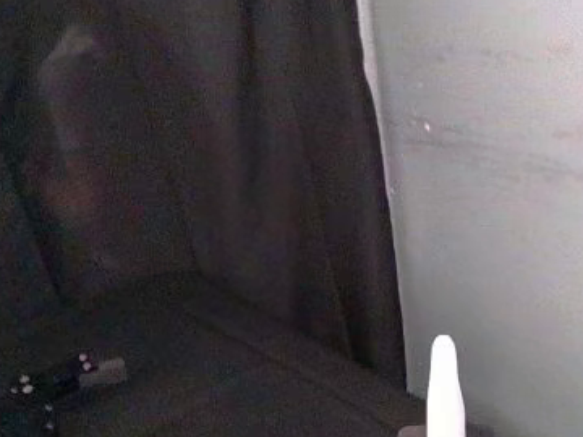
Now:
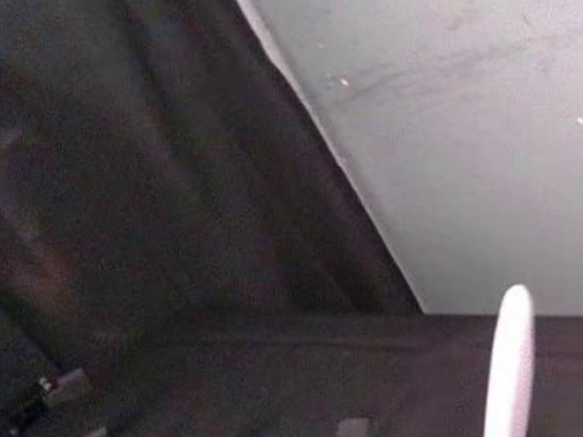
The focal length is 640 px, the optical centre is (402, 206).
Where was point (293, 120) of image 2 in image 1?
[361, 137]
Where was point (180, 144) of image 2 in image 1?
[250, 122]
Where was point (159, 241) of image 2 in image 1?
[193, 204]
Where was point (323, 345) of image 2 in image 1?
[334, 400]
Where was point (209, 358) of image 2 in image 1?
[214, 356]
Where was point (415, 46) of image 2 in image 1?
[510, 131]
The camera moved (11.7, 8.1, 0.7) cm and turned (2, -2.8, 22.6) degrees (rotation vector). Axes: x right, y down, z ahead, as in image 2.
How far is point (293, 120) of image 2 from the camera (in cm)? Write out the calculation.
In image 1: (361, 137)
Lens distortion: small
With the camera's turn undone = (361, 137) rotated by (-2, 2.8, -22.6) degrees = (373, 174)
Shift in x = 373 - 293 = 80 px
Pixels from centre = 373 - 402 = -29 px
Depth = (focal length * move right - pixels from centre * move ahead) / shift = (640 * 11.7 - (-29) * 0.7) / 80 = (7488 - (-20.3)) / 80 = 7508.3 / 80 = 93.9 cm
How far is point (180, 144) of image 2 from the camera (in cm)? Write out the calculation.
In image 1: (250, 122)
Lens distortion: small
With the camera's turn undone = (250, 122) rotated by (-2, 2.8, -22.6) degrees = (266, 203)
Shift in x = 266 - 180 = 86 px
Pixels from centre = 266 - 402 = -136 px
Depth = (focal length * move right - pixels from centre * move ahead) / shift = (640 * 11.7 - (-136) * 0.7) / 86 = (7488 - (-95.2)) / 86 = 7583.2 / 86 = 88.2 cm
